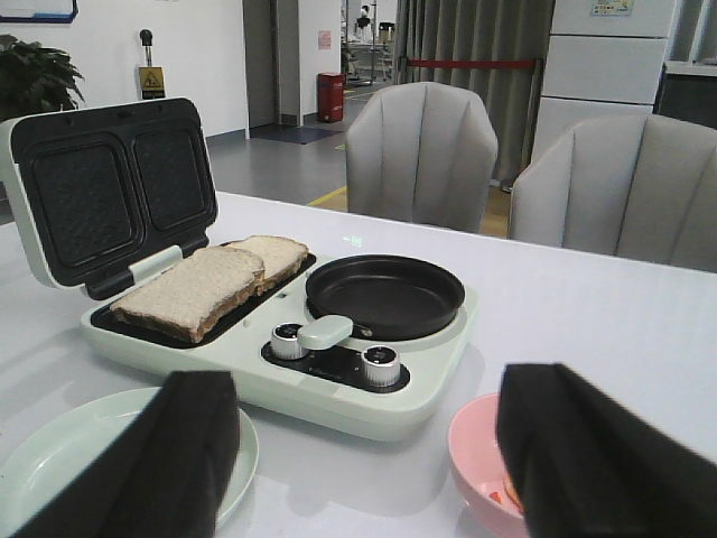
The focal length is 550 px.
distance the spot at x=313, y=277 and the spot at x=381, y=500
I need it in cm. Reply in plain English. Estimated: 24.2 centimeters.
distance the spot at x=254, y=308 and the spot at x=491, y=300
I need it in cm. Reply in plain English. Estimated: 31.9 centimeters.
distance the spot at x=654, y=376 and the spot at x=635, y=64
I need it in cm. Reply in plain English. Estimated: 265.2 centimeters.
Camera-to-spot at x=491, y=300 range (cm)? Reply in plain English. The spot at x=491, y=300 sits about 71.1 centimeters away.
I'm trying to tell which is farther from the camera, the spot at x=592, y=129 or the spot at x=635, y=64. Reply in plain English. My answer is the spot at x=635, y=64.
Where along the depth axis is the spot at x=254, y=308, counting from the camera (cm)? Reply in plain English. 55.0 centimeters from the camera.
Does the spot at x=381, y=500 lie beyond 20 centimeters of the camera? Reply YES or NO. YES.
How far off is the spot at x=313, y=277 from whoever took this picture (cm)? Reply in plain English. About 57.9 centimeters.
